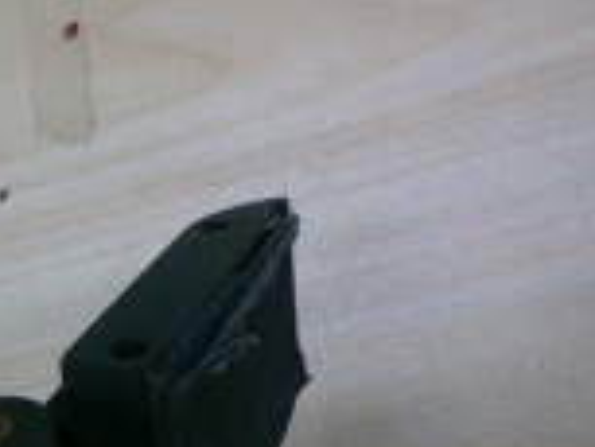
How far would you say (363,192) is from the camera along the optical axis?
0.468 feet

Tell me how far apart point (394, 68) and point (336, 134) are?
1.7 cm

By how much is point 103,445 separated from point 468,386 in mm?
67

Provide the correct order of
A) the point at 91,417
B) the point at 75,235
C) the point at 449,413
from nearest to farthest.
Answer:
the point at 91,417 → the point at 449,413 → the point at 75,235

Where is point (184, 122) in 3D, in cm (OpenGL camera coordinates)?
(-1.8, 1.7, -15.4)

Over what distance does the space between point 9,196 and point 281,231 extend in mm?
74

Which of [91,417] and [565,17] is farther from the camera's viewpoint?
[565,17]

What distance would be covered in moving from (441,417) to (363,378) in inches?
0.52

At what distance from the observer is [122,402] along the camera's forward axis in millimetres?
71

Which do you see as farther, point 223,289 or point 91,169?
point 91,169

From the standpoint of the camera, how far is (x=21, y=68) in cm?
16.3

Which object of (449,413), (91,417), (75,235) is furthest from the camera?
(75,235)

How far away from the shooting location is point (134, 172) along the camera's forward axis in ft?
0.495

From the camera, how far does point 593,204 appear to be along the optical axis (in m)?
0.135

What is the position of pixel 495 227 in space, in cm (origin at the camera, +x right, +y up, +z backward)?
(3.3, -0.1, -13.6)

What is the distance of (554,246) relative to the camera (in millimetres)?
133

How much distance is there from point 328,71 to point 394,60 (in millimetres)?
12

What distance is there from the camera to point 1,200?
0.152 metres

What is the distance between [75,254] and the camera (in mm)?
146

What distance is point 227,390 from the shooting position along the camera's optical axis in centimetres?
8.2

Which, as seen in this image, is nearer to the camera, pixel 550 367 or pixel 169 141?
pixel 550 367

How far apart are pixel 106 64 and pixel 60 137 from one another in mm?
16

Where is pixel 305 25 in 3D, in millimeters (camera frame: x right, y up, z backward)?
(2, 37, -159)
